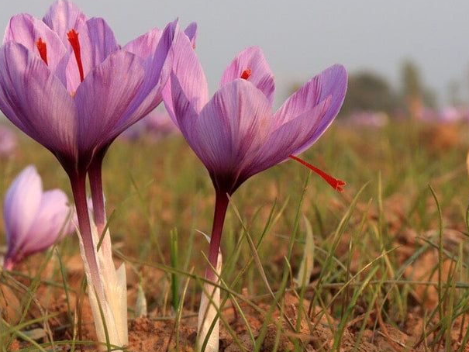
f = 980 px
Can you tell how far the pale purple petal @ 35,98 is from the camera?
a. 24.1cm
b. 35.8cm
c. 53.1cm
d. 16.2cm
a.
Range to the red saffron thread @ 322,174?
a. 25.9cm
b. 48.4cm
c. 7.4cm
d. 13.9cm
a.
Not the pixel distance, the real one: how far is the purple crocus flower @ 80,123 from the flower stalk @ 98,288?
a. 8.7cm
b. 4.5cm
b.
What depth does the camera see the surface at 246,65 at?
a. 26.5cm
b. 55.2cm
a.
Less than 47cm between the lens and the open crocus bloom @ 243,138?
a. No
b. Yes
b.
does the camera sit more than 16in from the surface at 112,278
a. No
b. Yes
a.
